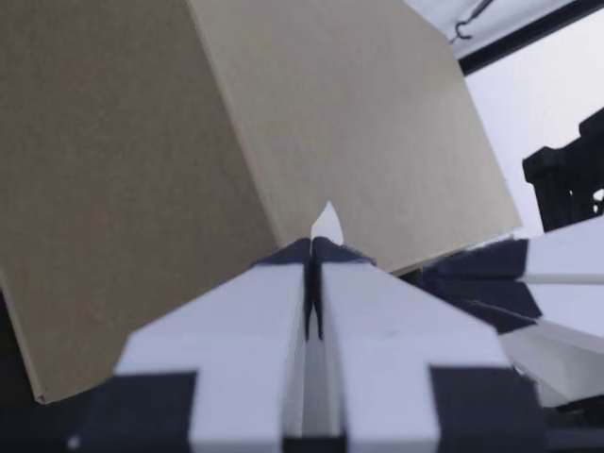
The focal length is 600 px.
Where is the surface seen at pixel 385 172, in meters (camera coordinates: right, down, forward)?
(0.028, -0.022, 0.263)

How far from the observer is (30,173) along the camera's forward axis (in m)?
0.215

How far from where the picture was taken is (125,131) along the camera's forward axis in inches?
7.48

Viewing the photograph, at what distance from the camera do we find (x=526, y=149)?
0.752 m

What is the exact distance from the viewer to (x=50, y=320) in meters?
0.216

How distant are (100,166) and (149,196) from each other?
2.4cm

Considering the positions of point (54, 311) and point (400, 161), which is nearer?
point (54, 311)

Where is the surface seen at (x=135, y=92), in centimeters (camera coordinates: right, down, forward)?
(-5.7, -4.0, 18.6)

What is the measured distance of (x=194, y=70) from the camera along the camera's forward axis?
0.175 meters

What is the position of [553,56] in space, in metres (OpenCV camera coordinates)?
(0.264, -0.190, 0.683)

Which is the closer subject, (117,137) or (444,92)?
(117,137)

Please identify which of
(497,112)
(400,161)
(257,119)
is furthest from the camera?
(497,112)

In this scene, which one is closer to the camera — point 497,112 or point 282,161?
point 282,161

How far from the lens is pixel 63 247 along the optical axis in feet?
0.685

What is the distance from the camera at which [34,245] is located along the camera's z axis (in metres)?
0.217

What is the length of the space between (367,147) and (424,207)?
0.055 m

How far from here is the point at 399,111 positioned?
31.5 centimetres

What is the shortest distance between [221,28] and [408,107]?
169mm

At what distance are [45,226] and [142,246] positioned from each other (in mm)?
48

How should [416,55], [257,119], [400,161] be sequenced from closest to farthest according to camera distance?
1. [257,119]
2. [400,161]
3. [416,55]

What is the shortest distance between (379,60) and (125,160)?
17.2 cm

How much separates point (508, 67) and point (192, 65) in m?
0.602

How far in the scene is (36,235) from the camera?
0.216 meters
